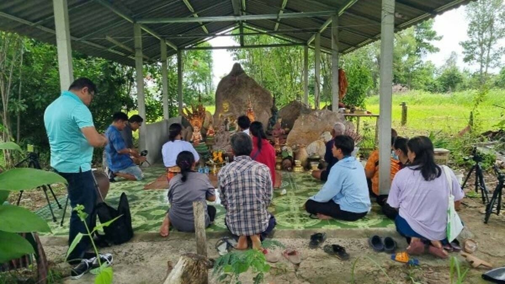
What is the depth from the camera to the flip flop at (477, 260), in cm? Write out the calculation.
Edges: (460, 252), (491, 268)
Real span across the view ≈ 30.1 cm
Span in pixels = √((491 − 460)² + (268 − 252)²) = 35 px
Focal length ≈ 370 px
Depth = focal length × real span ÷ span in pixels = 370 × 30.1 ÷ 35 = 318.2 cm
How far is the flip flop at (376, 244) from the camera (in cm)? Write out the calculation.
Edges: (376, 234), (376, 251)
Real span across the view ≈ 16.3 cm
Span in pixels = 251 − 234 = 17 px
Depth = focal length × real span ÷ span in pixels = 370 × 16.3 ÷ 17 = 354.8 cm
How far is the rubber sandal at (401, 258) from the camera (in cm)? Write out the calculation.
Edges: (391, 257), (409, 257)
Real span across the view ≈ 16.7 cm
Span in pixels = 409 − 391 = 18 px
Depth = focal length × real span ÷ span in pixels = 370 × 16.7 ÷ 18 = 343.3 cm
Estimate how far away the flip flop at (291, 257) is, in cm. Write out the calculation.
Edges: (284, 250), (300, 262)
Real span across the view ≈ 18.4 cm
Span in pixels = √((300 − 284)² + (262 − 250)²) = 20 px
Depth = focal length × real span ÷ span in pixels = 370 × 18.4 ÷ 20 = 340.4 cm
